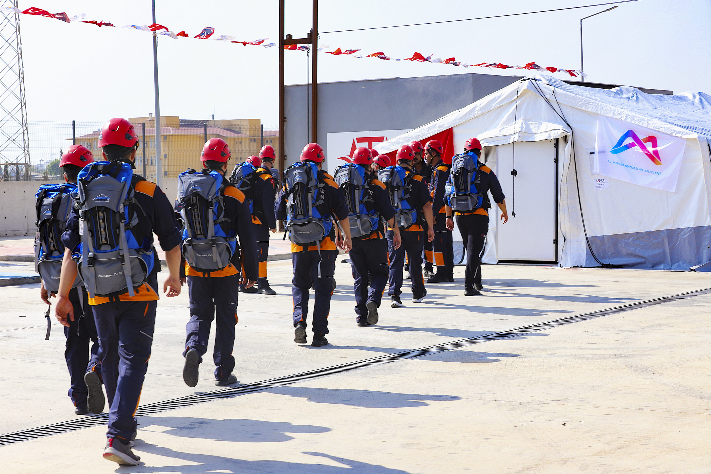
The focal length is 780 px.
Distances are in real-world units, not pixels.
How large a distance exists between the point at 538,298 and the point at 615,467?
263 inches

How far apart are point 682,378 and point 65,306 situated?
4.23 meters

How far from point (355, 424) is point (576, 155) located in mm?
10678

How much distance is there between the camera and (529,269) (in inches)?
548

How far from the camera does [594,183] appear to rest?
1402 cm

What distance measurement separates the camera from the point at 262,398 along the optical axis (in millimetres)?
5359

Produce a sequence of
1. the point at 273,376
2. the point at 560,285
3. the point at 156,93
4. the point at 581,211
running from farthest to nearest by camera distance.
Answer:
1. the point at 156,93
2. the point at 581,211
3. the point at 560,285
4. the point at 273,376

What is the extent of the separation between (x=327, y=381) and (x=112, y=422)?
2.13 m

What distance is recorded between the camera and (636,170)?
13570 millimetres

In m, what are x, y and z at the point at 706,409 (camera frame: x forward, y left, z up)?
(4.79, -2.14, -1.06)

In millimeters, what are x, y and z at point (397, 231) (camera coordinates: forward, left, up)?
(8930, -476, 62)

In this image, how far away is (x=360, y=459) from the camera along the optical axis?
3.99m

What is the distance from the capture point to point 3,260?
16594mm

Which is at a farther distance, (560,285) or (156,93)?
(156,93)

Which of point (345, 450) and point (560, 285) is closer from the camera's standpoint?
point (345, 450)

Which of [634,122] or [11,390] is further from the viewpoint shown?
[634,122]

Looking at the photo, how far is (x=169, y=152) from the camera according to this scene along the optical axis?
26250 mm

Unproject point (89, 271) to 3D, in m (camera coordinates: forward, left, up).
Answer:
(4.09, 1.39, -0.18)

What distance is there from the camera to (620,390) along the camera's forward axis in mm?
5309

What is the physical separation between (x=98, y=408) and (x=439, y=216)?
790 cm

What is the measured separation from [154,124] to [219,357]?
2173 centimetres

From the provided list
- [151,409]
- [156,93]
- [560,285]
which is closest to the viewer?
[151,409]

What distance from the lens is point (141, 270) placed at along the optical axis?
13.6ft
